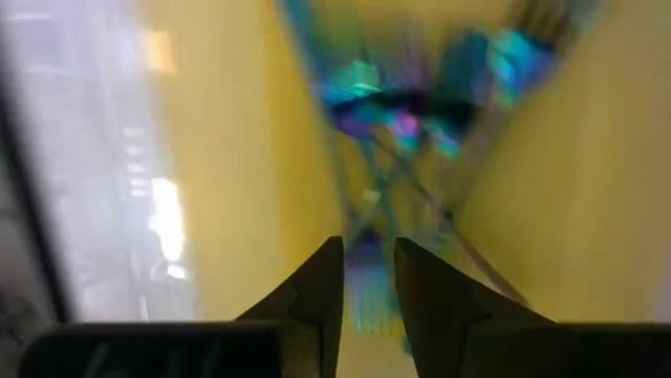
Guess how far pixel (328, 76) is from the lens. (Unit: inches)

6.6

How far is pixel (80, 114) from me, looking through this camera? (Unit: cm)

27.3

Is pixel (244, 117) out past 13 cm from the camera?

Yes

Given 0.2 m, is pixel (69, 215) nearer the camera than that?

No

